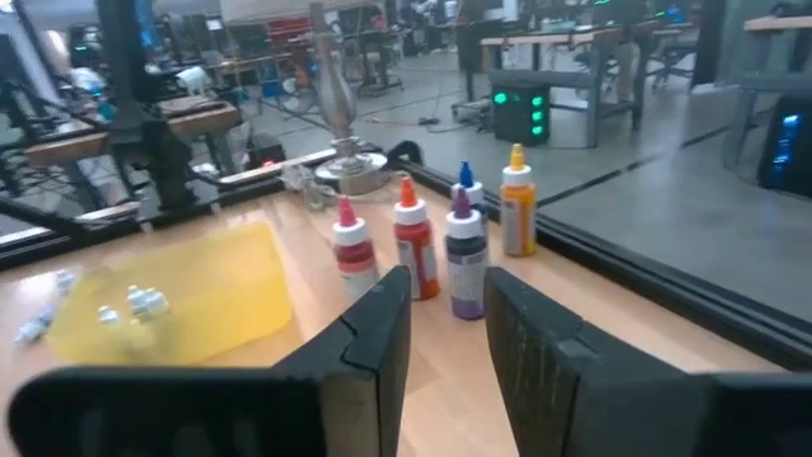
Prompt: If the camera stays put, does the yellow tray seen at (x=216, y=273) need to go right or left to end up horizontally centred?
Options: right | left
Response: right

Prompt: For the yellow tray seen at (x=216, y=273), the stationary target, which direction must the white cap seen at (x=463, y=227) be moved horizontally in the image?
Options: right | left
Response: left

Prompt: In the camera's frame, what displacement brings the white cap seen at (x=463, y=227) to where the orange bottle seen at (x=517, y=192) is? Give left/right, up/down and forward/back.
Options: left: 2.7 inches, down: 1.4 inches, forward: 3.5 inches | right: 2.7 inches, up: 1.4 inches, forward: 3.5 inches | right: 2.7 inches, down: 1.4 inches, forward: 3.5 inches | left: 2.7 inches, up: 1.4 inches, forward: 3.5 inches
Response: right: 2.7 inches, up: 1.4 inches, forward: 3.5 inches

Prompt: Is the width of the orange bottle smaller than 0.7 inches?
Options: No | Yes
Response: No

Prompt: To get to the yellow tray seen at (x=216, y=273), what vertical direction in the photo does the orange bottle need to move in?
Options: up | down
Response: down

